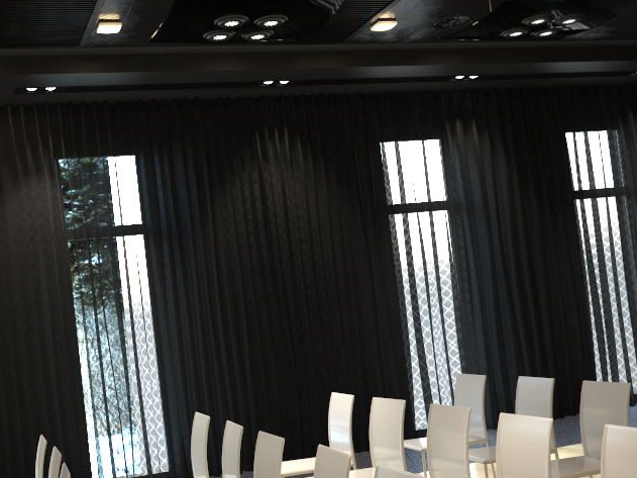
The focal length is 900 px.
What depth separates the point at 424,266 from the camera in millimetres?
8920

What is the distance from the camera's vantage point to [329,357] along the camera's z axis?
336 inches

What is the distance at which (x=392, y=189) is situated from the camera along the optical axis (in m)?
8.97

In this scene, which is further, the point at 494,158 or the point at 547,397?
the point at 494,158

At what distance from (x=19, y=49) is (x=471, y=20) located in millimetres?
3691

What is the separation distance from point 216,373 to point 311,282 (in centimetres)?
127

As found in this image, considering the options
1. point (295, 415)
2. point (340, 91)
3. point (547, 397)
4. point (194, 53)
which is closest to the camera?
point (547, 397)

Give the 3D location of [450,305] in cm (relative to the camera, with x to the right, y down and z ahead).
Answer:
(131, 67, 906)

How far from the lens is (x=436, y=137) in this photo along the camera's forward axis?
9.24 m

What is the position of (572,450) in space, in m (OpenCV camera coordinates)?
(2.14, 1.78, 7.68)

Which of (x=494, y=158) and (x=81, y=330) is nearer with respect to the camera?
(x=81, y=330)

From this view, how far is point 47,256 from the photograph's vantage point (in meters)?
7.60

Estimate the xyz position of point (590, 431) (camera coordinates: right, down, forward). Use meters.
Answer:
(1.49, 1.06, 5.03)

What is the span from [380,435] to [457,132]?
15.5ft

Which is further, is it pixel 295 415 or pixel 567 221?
pixel 567 221

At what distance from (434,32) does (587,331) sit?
12.1 feet

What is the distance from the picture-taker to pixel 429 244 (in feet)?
29.7

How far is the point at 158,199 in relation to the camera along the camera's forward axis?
8.07m

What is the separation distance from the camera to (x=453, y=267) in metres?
9.04

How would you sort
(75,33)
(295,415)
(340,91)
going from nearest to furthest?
(75,33) → (295,415) → (340,91)

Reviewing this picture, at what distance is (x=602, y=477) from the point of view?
3.53 m

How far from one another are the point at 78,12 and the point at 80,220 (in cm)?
209

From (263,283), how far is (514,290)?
2.71m
